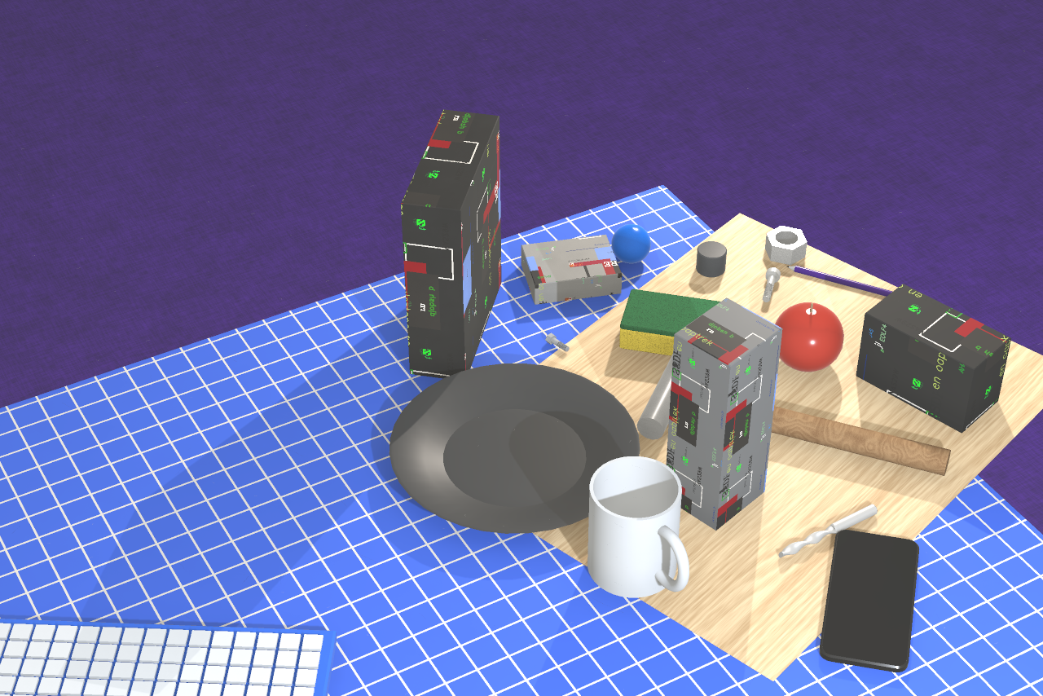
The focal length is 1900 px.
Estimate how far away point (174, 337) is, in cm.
318.8
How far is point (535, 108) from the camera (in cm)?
372.9
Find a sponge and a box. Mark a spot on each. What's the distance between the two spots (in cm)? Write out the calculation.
Sponge: at (657, 319), depth ≈ 189.3 cm
Box: at (932, 357), depth ≈ 178.7 cm
Difference across the image ≈ 25.4 cm
Depth difference = 189.3 − 178.7 = 10.6 cm
Total distance = √(difference across the image² + depth difference²) = √(25.4² + 10.6²) = 27.5 cm
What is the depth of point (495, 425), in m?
1.815
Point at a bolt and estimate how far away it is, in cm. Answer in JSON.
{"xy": [771, 279], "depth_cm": 197.6}
